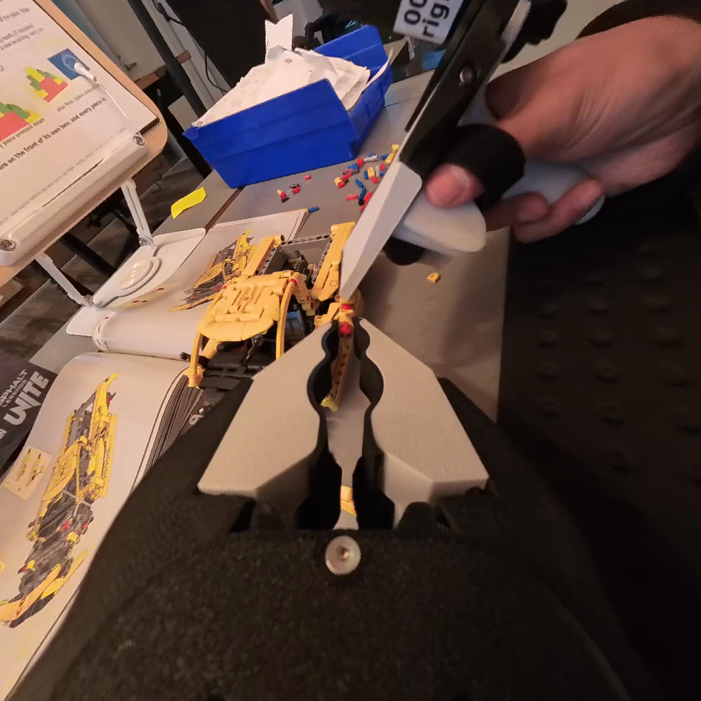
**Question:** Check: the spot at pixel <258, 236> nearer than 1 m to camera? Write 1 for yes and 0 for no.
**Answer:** 1

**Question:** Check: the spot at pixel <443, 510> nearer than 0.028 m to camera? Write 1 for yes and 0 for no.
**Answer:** 0

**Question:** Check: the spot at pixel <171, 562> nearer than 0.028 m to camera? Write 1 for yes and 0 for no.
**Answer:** 0

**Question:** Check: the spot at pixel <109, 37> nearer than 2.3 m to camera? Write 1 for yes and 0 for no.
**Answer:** 0

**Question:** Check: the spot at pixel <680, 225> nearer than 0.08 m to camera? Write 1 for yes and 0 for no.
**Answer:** 0

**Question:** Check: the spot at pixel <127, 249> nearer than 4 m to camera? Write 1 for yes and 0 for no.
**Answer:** 1

